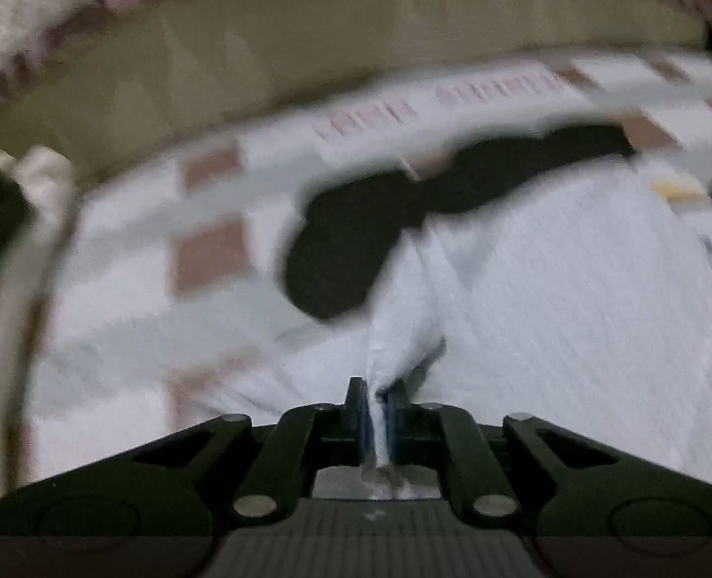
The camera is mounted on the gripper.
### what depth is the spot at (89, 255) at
That's 33.0 cm.

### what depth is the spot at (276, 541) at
That's 5.3 cm.

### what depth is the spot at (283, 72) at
That's 40.4 cm.

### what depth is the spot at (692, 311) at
That's 17.2 cm.

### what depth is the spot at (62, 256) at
That's 34.5 cm.

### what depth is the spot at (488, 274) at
That's 20.3 cm.

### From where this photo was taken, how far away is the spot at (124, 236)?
33.4 cm.

